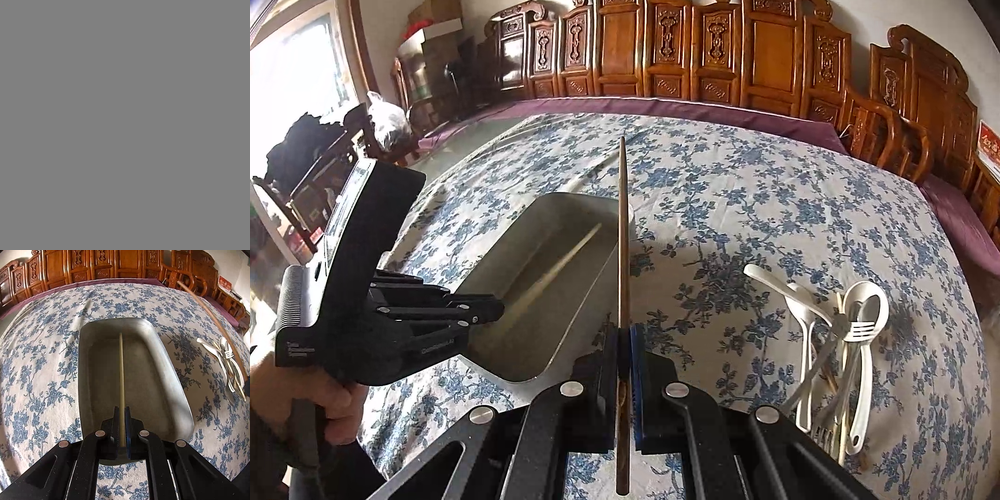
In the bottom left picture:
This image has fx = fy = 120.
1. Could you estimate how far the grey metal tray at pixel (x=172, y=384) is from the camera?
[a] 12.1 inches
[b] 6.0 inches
b
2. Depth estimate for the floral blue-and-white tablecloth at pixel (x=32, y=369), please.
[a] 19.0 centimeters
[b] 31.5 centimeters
a
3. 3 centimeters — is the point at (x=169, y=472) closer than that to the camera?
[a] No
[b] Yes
a
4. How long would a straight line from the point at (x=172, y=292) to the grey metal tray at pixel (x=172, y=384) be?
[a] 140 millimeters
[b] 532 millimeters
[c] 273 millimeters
b
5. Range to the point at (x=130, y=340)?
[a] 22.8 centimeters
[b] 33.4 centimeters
a
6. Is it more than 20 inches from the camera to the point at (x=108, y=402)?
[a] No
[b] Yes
a
